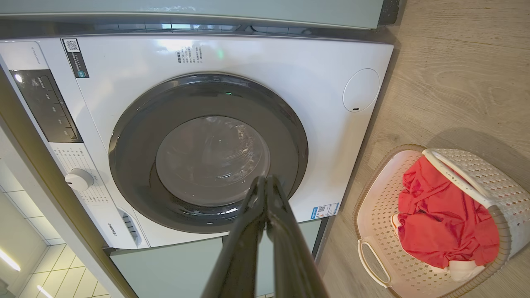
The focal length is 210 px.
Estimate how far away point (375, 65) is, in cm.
51.6
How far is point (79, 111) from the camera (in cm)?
41.7
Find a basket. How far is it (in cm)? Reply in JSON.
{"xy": [411, 280], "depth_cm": 41.8}
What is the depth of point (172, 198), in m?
0.571
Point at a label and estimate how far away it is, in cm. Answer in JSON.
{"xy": [326, 210], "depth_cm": 78.4}
